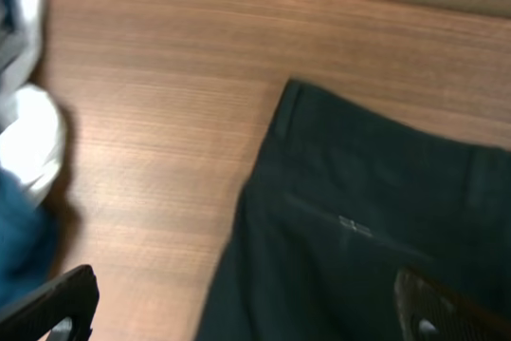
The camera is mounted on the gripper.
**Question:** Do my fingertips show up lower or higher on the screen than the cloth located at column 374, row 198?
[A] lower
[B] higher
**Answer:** A

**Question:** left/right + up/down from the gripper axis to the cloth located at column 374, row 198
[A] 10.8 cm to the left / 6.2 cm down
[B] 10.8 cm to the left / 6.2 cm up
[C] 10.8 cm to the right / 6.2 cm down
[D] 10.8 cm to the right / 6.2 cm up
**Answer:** C

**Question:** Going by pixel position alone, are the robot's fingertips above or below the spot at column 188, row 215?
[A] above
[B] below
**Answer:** B

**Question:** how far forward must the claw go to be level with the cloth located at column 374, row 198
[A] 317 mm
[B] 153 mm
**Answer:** B

